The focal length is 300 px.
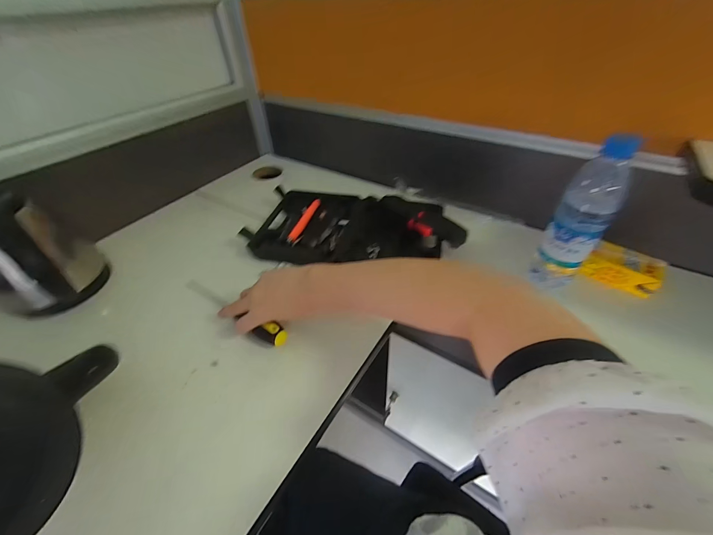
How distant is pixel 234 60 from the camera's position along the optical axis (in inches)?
29.16

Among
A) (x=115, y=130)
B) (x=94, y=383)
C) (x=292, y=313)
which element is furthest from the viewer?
(x=115, y=130)

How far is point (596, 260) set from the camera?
0.484 meters

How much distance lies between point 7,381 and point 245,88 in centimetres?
77.8

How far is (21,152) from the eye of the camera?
0.567 meters

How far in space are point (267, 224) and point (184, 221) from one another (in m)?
0.194

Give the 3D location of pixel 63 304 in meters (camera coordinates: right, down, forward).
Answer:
(-0.448, 0.057, 0.463)

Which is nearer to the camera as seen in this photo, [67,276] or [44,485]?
[44,485]

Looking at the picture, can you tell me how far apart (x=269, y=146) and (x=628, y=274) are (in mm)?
865

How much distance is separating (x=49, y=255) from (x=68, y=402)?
0.310 m

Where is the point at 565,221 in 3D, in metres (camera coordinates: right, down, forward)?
(0.289, -0.063, 0.419)

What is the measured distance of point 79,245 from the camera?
20.47 inches

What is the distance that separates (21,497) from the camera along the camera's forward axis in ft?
0.756

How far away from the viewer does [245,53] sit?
0.736 metres

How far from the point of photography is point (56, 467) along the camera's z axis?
0.815 ft

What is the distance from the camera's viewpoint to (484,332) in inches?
10.20

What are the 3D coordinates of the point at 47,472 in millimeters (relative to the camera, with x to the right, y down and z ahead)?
(-248, 165, 243)

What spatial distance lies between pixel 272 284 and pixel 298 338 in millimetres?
86

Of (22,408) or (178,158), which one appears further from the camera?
(178,158)

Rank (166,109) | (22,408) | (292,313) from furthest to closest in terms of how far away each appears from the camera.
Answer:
1. (166,109)
2. (292,313)
3. (22,408)

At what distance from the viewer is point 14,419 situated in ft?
0.777

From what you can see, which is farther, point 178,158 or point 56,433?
point 178,158
